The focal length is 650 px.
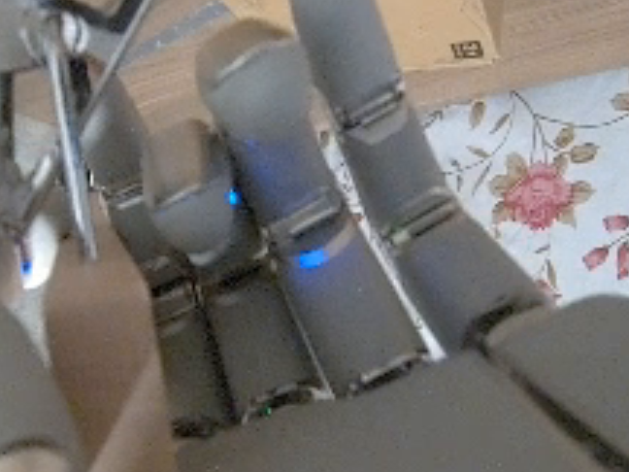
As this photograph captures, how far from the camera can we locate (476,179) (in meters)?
0.667

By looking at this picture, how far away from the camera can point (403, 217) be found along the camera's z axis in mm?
123

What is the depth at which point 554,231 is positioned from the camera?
60.3 centimetres

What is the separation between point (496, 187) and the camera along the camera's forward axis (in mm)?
651

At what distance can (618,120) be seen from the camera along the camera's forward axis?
1.910ft

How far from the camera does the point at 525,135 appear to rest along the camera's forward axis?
2.096 feet

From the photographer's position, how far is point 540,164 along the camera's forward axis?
624mm

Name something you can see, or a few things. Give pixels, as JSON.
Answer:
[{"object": "metal clip", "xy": [21, 48]}]
